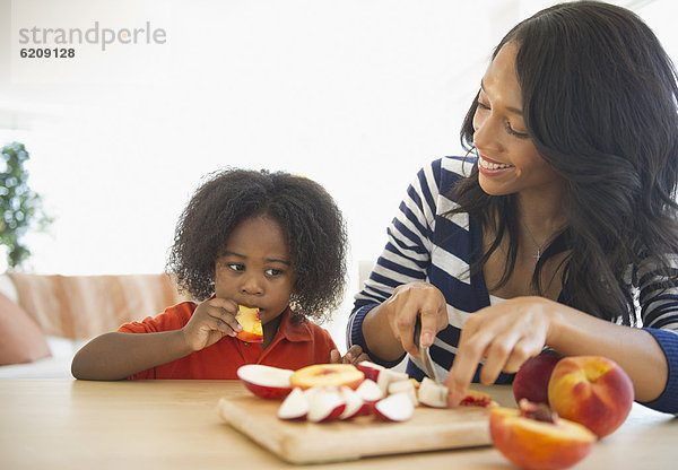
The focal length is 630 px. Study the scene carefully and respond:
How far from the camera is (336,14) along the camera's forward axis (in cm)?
568

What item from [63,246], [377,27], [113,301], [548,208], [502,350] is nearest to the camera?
[502,350]

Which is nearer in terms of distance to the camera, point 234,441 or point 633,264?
point 234,441

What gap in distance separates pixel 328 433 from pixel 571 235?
84 cm

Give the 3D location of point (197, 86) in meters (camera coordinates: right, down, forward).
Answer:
(-1.63, -1.70, 7.20)

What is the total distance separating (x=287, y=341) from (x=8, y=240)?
632cm

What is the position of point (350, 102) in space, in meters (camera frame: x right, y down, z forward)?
(0.15, -1.67, 7.90)

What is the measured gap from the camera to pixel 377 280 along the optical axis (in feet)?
5.00

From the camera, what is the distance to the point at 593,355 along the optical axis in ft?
3.03

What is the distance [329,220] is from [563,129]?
2.46 feet

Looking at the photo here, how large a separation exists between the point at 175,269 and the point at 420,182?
28.5 inches

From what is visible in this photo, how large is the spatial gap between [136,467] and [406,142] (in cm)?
748

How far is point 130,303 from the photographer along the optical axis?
13.6 ft

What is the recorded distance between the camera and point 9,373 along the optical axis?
10.9 ft

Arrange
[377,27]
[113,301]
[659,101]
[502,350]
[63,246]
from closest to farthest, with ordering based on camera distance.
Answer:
[502,350] < [659,101] < [113,301] < [377,27] < [63,246]

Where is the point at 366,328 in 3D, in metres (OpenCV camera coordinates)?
(0.06, 0.20, 1.37)

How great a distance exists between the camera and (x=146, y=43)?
19.9 ft

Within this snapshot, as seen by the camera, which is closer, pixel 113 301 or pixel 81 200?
pixel 113 301

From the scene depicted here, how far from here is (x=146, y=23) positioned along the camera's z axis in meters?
5.75

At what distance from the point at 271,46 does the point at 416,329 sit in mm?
5766

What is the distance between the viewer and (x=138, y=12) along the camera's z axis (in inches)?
219

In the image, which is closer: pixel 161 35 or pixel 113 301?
pixel 113 301

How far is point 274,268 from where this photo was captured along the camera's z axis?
153 centimetres
